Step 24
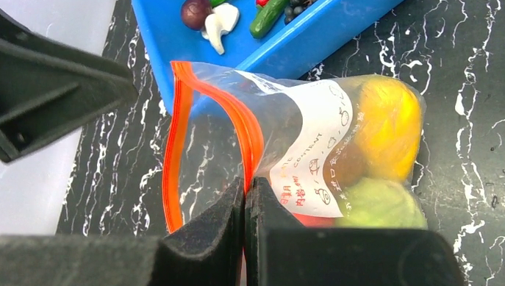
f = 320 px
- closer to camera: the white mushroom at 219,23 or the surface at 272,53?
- the surface at 272,53
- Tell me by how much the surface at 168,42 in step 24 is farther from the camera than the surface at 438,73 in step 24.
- 0.140 meters
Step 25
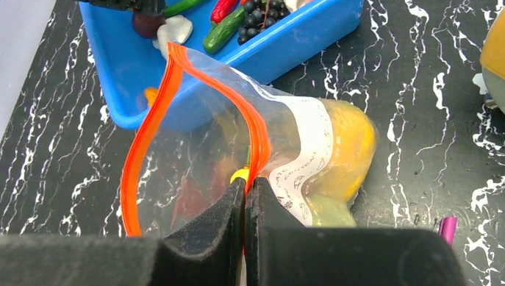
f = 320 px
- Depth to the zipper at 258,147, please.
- 0.147 meters
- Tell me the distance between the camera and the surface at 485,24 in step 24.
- 0.367 meters
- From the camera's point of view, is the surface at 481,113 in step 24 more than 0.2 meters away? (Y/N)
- Y
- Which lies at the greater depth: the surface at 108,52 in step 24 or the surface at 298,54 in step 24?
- the surface at 108,52 in step 24
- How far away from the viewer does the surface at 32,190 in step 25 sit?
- 0.602 meters
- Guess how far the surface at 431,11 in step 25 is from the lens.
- 0.443 meters
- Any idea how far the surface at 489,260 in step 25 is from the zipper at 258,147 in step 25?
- 0.340 meters
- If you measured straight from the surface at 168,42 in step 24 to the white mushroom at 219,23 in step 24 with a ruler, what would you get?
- 0.099 meters
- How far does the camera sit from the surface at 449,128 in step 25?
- 0.387 meters
